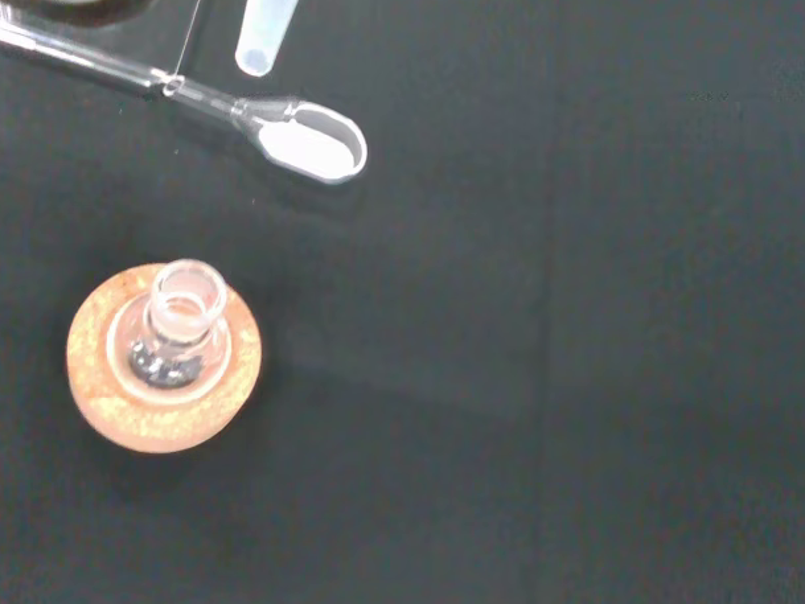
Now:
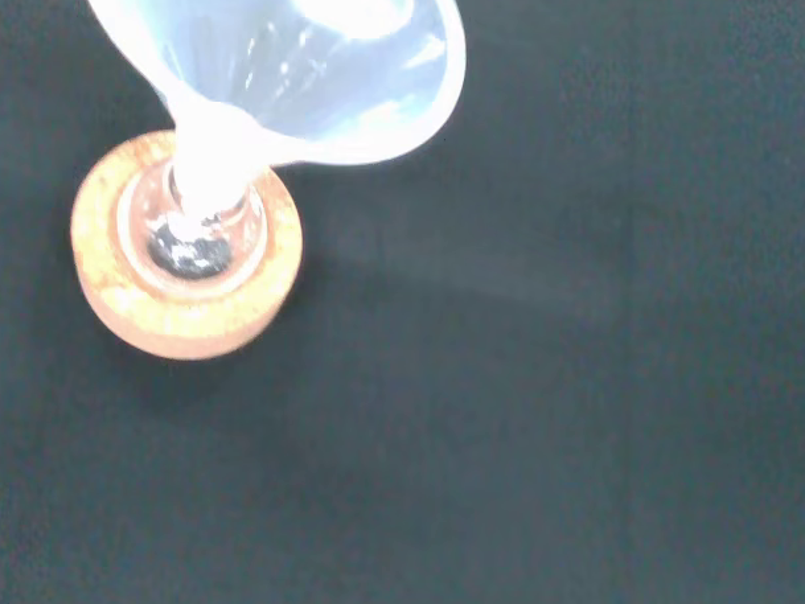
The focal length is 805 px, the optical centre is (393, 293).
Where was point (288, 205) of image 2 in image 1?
[251, 326]
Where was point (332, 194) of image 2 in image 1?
[290, 308]
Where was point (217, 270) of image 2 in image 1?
[187, 381]
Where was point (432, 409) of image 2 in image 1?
[367, 498]
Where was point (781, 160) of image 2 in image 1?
[682, 280]
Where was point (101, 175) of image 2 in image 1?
[94, 301]
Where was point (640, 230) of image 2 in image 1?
[555, 341]
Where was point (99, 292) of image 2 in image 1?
[88, 400]
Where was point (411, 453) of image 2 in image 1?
[347, 537]
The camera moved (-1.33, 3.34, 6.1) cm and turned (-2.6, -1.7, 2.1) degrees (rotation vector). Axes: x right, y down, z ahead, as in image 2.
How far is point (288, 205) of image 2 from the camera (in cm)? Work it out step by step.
Match in image 1: (251, 326)
Lens distortion: small
With the camera's turn undone = (251, 326) rotated by (2.6, 1.7, -2.1) degrees = (276, 294)
Parallax in y = 294 - 205 = 89 px
Pixels from centre = 294 - 293 = 1 px
Depth = (focal length × move down - pixels from centre × move ahead) / parallax = (805 × 3.34 - 1 × 6.1) / 89 = (2688.7 - 6.1) / 89 = 2682.6 / 89 = 30.1 cm
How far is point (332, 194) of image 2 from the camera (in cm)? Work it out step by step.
Match in image 1: (290, 308)
Lens distortion: small
With the camera's turn undone = (290, 308) rotated by (2.6, 1.7, -2.1) degrees = (314, 275)
Parallax in y = 275 - 194 = 81 px
Pixels from centre = 275 - 293 = -18 px
Depth = (focal length × move down - pixels from centre × move ahead) / parallax = (805 × 3.34 - (-18) × 6.1) / 81 = (2688.7 - (-109.8)) / 81 = 2798.5 / 81 = 34.5 cm
